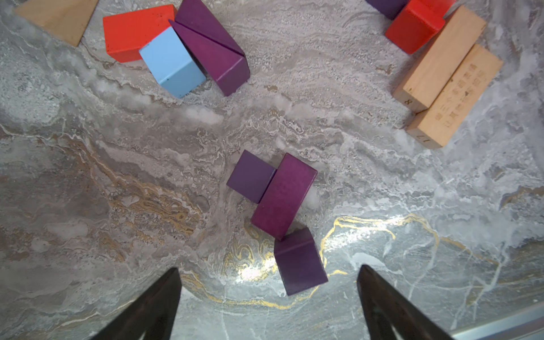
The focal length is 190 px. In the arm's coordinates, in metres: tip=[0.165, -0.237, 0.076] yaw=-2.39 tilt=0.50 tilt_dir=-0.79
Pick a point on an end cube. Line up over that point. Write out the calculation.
End cube: at (300, 262)
Spot straight below the gripper: (271, 238)
Error right in the image ≈ 0.021 m
Error up in the image ≈ -0.011 m
Image right, in the arm's axes = (cos(yaw), sin(yaw)) = (cos(-2.39), sin(-2.39)) = (-0.731, -0.683)
Image up, in the arm's axes = (-sin(yaw), cos(yaw)) = (0.683, -0.731)
Move = error right × image right + error up × image up = 0.021 × (-0.731, -0.683) + (-0.011) × (0.683, -0.731) = (-0.023, -0.006) m
Target = tip + move = (0.165, -0.237) + (-0.023, -0.006) = (0.142, -0.243) m
Length of the move = √((-0.023)² + (-0.006)²) = 0.024 m
Already lined up (within 0.02 m)? 0.024 ≥ 0.02, so no
